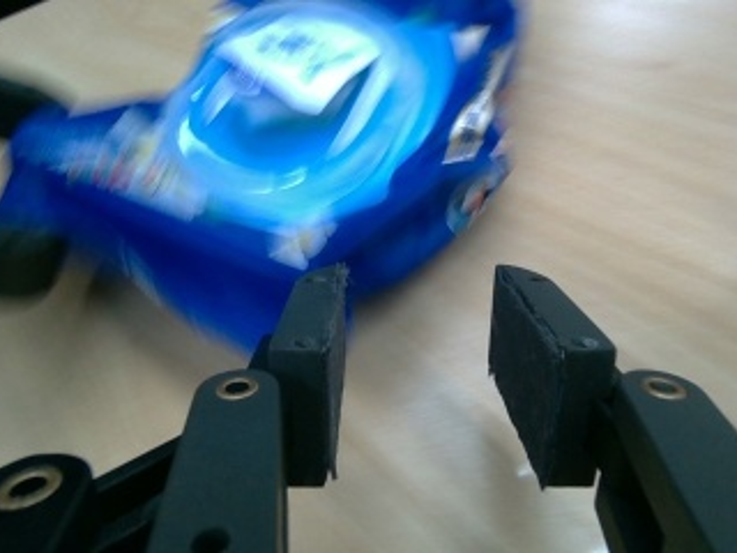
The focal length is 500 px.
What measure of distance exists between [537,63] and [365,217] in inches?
5.34

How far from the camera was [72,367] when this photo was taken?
153 mm

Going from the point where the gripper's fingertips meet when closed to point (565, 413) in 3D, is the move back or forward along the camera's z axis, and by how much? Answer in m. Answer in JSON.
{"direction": "back", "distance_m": 0.041}

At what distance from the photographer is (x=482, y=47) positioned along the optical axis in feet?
0.593

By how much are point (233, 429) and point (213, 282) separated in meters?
0.081

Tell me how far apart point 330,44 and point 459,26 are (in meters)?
0.050

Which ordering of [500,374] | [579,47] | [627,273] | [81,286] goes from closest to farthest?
[500,374], [627,273], [81,286], [579,47]

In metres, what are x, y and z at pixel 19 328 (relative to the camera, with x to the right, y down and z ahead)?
(-0.115, 0.017, 0.167)

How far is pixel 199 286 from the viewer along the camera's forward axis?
13.8 centimetres

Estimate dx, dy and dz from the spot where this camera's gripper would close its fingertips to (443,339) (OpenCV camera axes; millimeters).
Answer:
(10, 11, 28)

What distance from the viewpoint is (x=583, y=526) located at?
106mm

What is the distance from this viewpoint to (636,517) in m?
0.061

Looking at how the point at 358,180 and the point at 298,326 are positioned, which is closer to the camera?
the point at 298,326

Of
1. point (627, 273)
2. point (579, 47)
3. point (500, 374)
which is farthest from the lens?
point (579, 47)

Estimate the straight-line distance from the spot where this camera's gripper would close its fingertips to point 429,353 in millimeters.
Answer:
30

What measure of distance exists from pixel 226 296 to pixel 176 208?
3.1cm

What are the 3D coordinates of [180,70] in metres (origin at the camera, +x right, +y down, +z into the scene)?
(-0.098, -0.108, 0.263)

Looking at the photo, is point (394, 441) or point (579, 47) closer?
point (394, 441)

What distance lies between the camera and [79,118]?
0.531 feet

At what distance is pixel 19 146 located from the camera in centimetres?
14.9

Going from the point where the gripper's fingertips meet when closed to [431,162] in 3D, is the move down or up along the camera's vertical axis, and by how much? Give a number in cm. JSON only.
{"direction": "up", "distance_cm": 4.0}

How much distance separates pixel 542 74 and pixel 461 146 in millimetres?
89

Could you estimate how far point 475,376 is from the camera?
13.2 centimetres

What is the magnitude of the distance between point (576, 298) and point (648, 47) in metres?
0.143

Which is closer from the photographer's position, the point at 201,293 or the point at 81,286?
the point at 201,293

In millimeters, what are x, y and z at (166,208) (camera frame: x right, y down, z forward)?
(-56, -19, 140)

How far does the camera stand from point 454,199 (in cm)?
15.2
